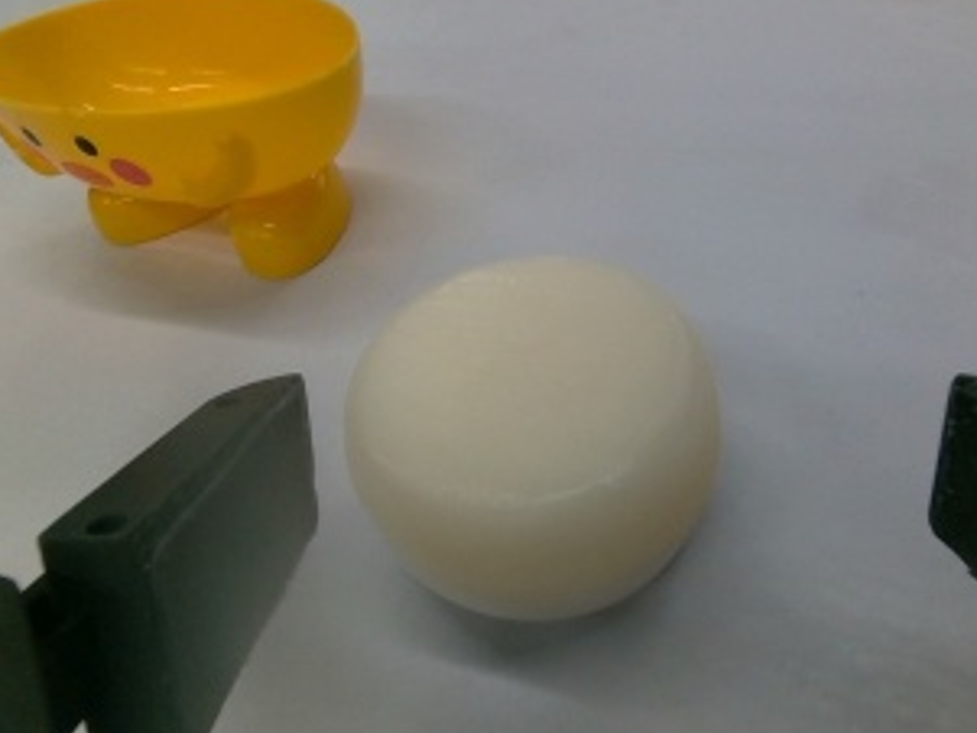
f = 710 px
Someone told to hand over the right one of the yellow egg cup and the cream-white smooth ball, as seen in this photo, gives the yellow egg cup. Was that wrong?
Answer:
Yes.
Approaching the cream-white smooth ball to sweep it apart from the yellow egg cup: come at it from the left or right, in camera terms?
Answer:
Left.
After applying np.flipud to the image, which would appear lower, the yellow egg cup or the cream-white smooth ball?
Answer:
The yellow egg cup.
